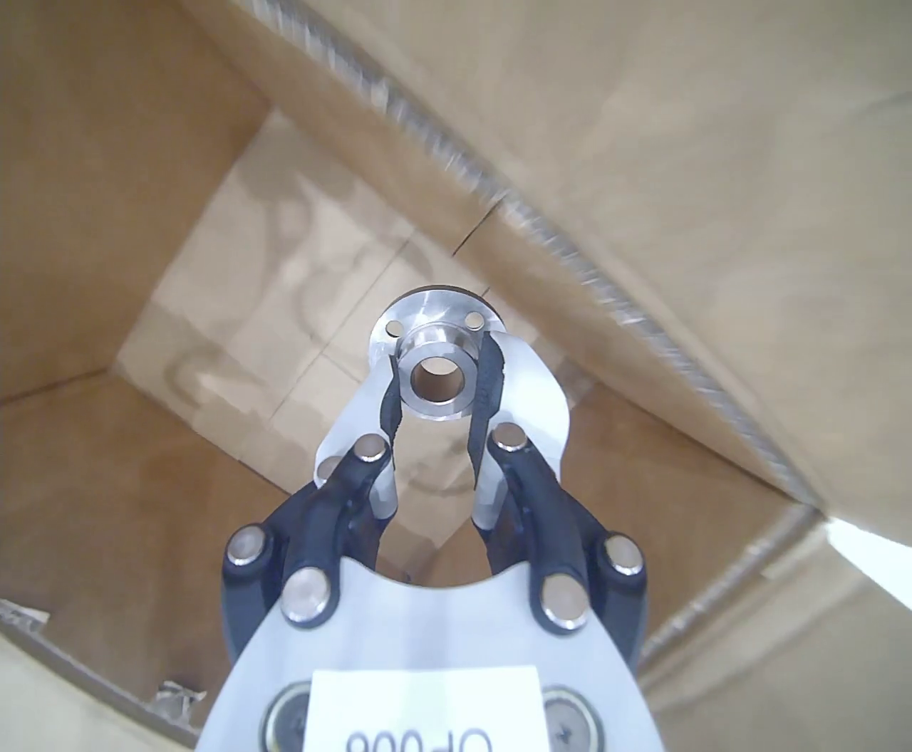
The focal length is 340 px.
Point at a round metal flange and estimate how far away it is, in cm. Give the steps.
Position in the image: (432, 330)
Edges: (406, 407), (456, 288)
Size in the image = sqrt((456 - 406)^2 + (407 - 288)^2) = 129 px
Physical size ≈ 4.9 cm
Depth = focal length * physical size / size in the image = 340 * 4.9 / 129 = 12.9 cm
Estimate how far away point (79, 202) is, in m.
0.139
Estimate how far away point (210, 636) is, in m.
0.167
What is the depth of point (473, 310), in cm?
12.7
